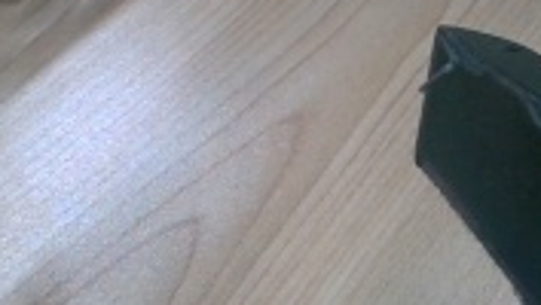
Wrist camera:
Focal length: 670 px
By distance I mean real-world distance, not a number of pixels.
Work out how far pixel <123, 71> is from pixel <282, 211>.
Roughly 5.4 centimetres.

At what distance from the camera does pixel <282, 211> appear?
16.5 centimetres.

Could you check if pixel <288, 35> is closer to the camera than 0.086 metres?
No.

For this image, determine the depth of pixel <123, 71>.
It's about 16.9 centimetres away.

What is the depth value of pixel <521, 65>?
9.5 centimetres from the camera.

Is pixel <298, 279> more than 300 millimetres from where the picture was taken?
No.

